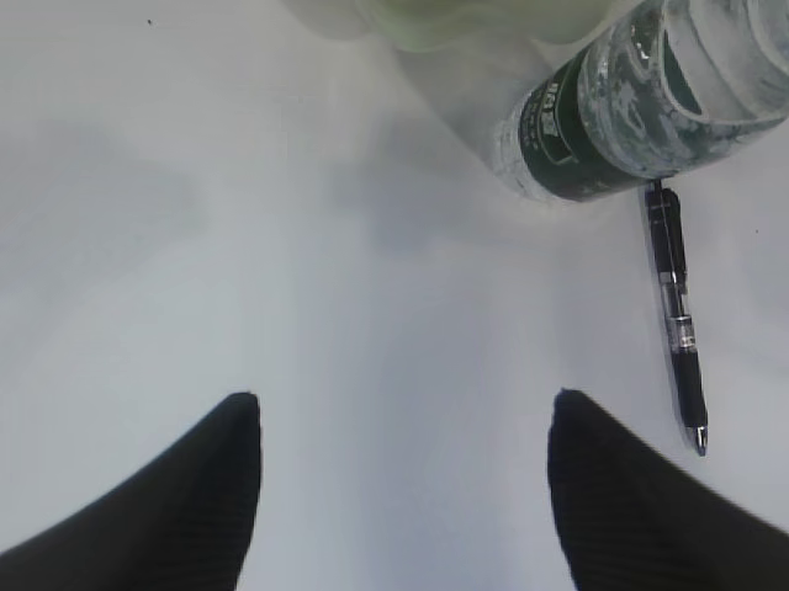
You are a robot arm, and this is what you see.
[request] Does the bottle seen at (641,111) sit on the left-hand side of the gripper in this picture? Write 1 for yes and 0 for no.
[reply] 0
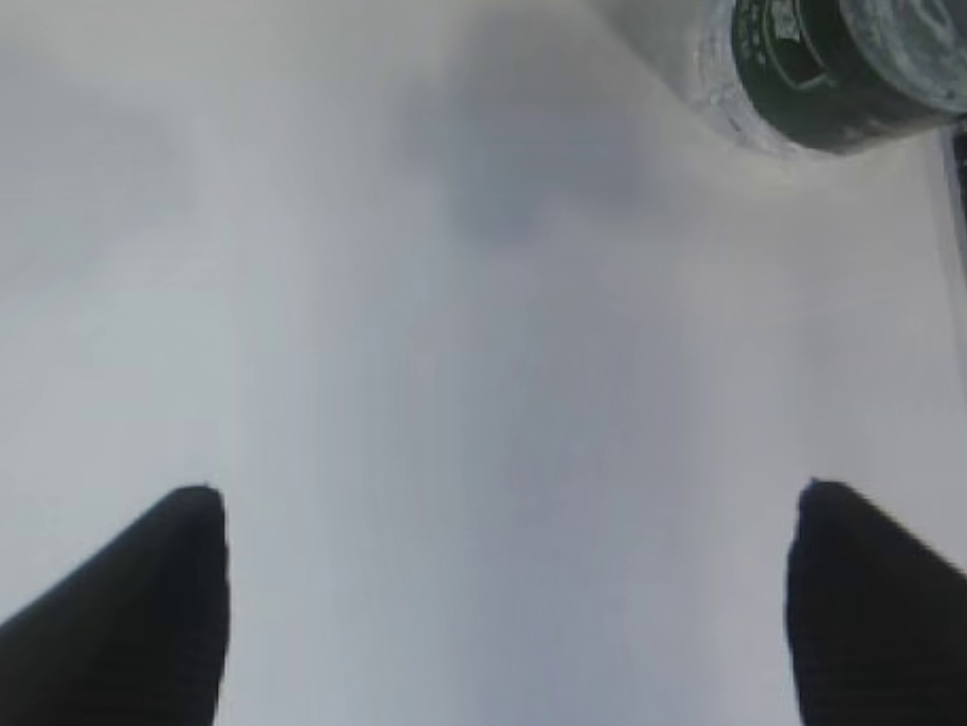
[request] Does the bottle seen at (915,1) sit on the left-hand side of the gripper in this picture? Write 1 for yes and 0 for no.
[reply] 0
